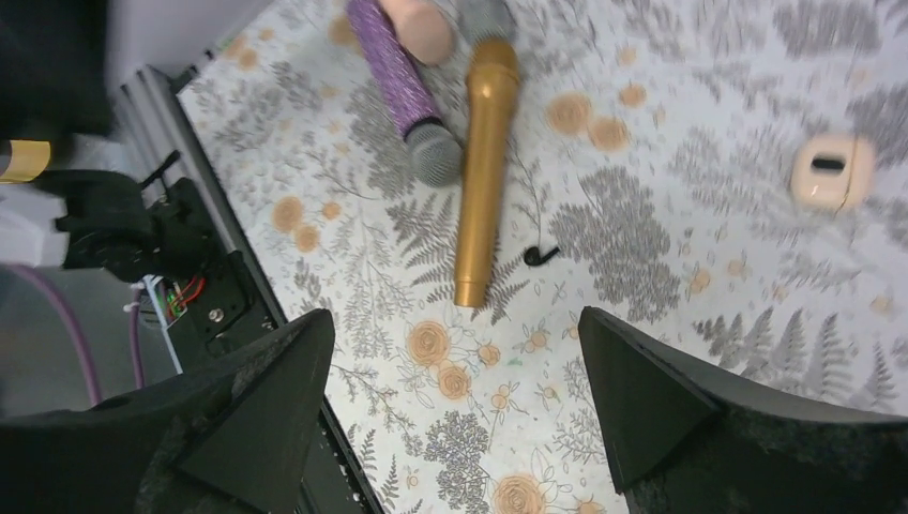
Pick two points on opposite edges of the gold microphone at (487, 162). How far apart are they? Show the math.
Actual size: about 23.4 cm
Edges: (479, 307), (495, 36)
Size in pixels = sqrt((495 - 479)^2 + (307 - 36)^2) = 271 px
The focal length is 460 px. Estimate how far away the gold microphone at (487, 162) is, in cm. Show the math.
Distance from the camera = focal length * actual size / size in pixels = 460 * 23.4 / 271 = 39.7 cm
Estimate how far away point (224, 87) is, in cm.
56.8
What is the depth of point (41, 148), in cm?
12.7
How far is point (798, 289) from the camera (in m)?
0.33
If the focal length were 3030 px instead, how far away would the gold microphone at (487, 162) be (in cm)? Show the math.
Distance from the camera = focal length * actual size / size in pixels = 3030 * 23.4 / 271 = 261.6 cm
